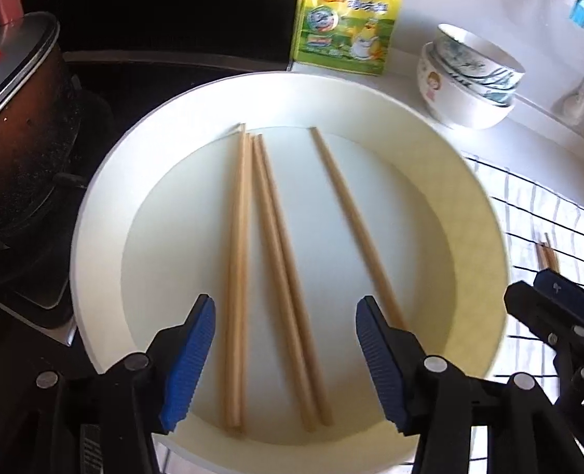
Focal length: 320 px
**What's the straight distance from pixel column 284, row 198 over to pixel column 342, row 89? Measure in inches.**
around 4 in

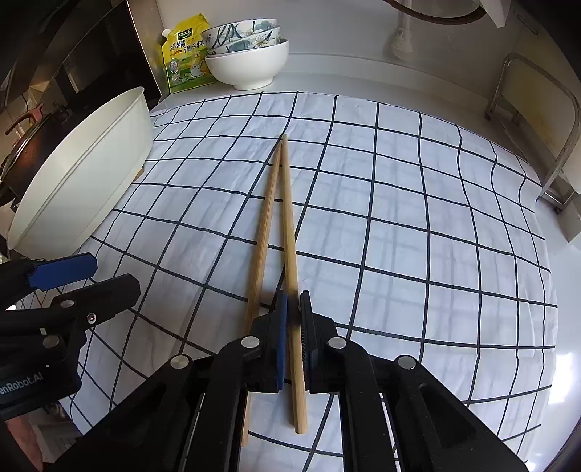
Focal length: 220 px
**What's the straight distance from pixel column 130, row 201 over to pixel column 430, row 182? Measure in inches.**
around 12 in

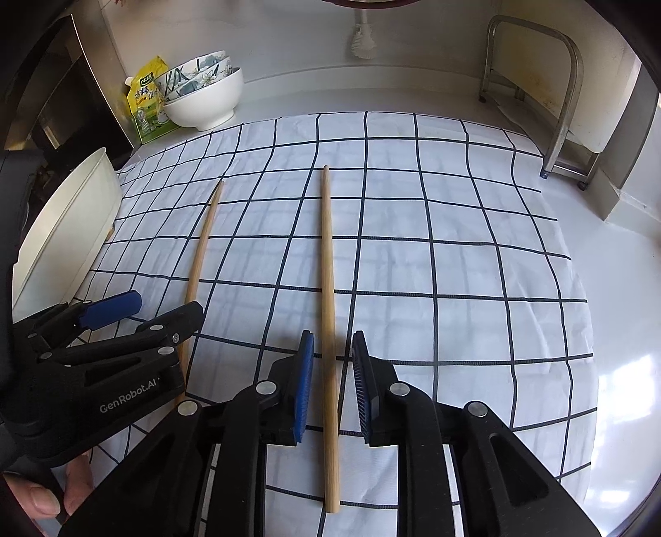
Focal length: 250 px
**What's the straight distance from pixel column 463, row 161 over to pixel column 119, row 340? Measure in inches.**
around 11 in

